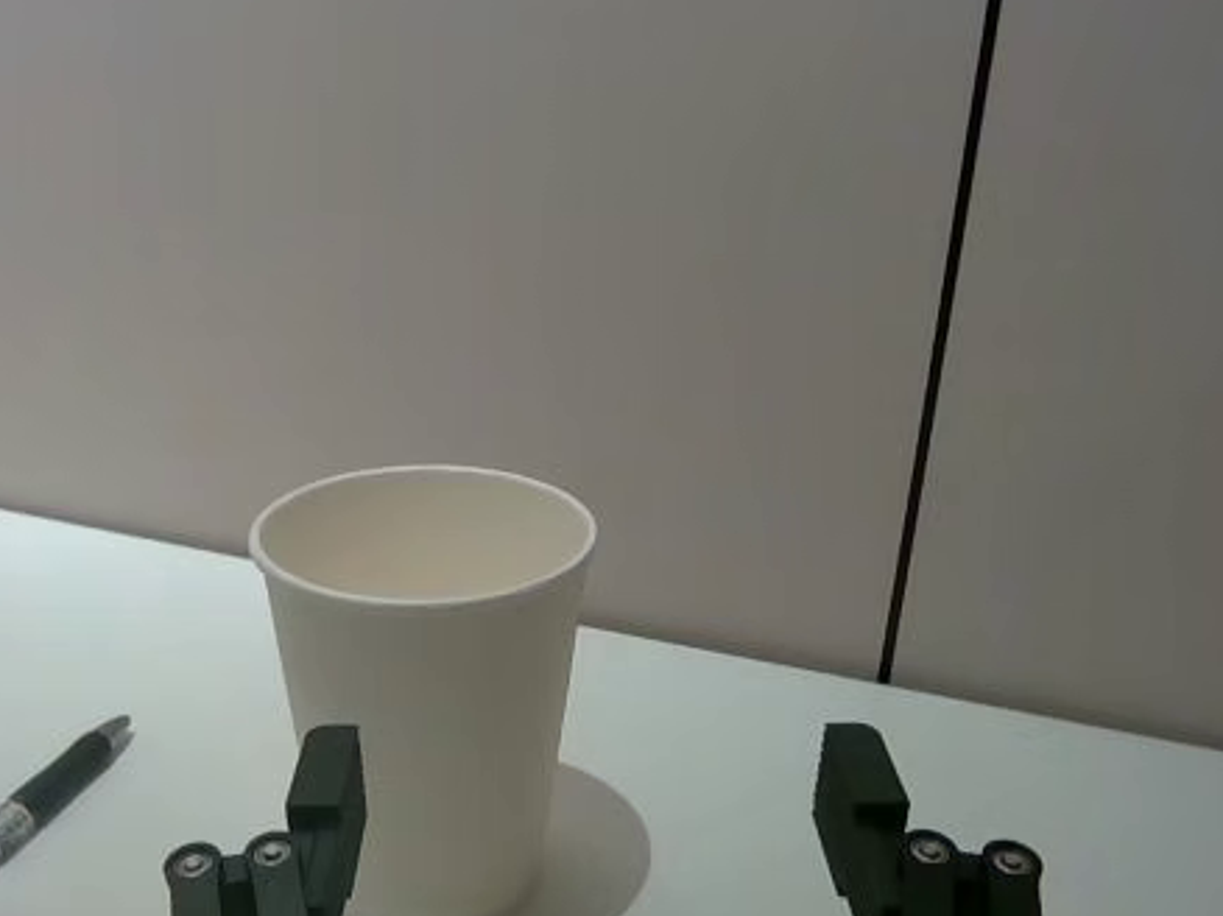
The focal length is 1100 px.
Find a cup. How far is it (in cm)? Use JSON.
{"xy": [414, 554], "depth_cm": 32.0}
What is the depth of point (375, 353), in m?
0.459
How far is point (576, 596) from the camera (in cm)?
26.2
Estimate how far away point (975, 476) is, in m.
0.387
